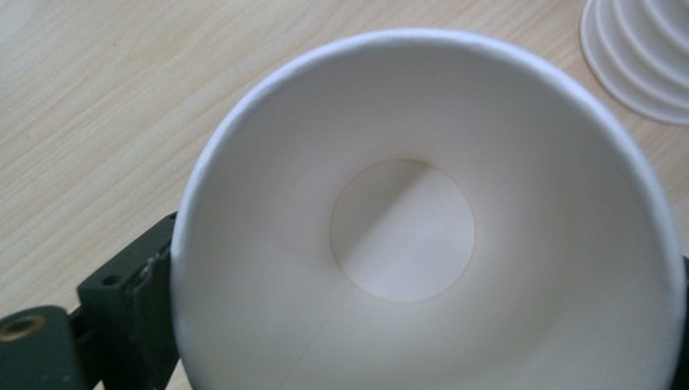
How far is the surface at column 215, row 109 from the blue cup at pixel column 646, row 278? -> I don't see the blue cup anywhere in the frame.
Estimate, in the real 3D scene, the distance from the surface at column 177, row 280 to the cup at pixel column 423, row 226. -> Approximately 83 millimetres.
